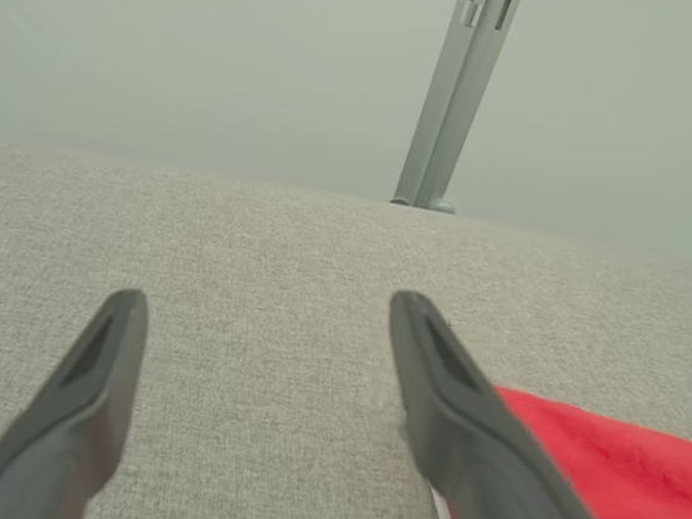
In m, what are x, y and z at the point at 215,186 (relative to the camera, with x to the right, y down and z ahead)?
(-0.088, -0.050, 0.408)

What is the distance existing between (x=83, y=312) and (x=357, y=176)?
1.693 ft

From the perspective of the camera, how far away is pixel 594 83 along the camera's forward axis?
71.7 centimetres

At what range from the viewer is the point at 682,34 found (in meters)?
0.697

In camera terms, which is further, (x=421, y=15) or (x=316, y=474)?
(x=421, y=15)

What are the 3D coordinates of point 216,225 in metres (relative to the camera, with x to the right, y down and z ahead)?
(-0.077, -0.021, 0.359)

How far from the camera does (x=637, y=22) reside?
68.4cm

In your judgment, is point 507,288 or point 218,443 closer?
point 218,443

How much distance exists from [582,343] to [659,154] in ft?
1.690

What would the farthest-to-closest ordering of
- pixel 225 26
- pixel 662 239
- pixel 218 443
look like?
1. pixel 662 239
2. pixel 225 26
3. pixel 218 443

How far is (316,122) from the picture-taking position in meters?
0.702

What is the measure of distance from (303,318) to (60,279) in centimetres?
12.0

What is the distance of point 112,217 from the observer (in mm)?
337

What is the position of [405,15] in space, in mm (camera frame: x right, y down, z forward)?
(60, -252, 650)

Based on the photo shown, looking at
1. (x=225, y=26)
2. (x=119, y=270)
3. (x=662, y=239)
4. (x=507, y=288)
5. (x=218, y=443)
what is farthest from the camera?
(x=662, y=239)

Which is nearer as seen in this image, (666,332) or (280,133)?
(666,332)

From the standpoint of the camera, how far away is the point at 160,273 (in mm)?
301

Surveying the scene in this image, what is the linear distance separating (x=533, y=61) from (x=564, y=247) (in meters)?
0.309

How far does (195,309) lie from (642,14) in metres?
0.612

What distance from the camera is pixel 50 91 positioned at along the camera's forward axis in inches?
25.17

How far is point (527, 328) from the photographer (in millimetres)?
347

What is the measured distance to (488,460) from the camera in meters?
0.080

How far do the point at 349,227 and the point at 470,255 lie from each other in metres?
0.079
